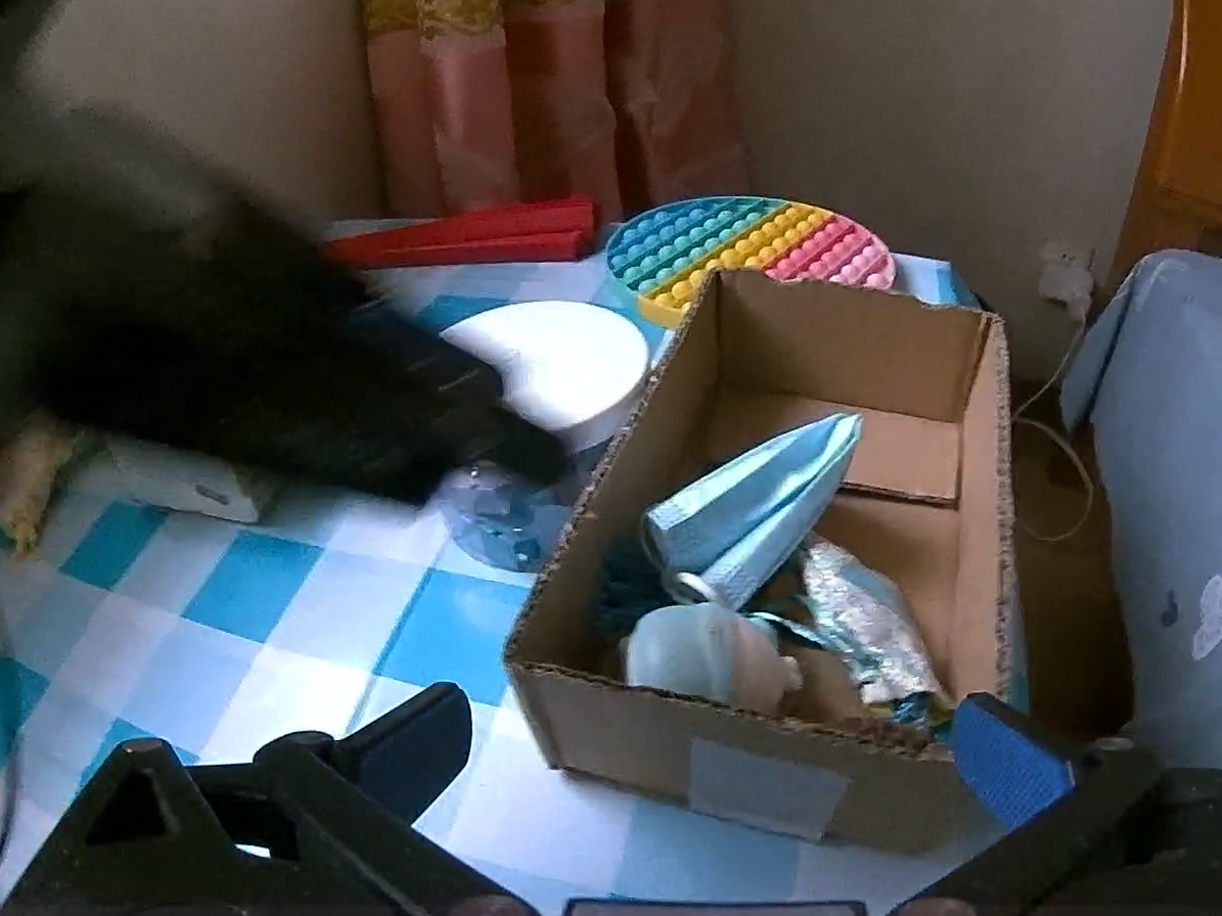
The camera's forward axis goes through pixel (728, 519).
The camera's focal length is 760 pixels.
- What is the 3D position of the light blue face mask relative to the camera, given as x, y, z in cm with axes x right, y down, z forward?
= (0.2, 0.5, 26.2)
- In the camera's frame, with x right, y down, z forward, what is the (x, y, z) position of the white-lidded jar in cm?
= (-5.5, -6.0, 28.8)
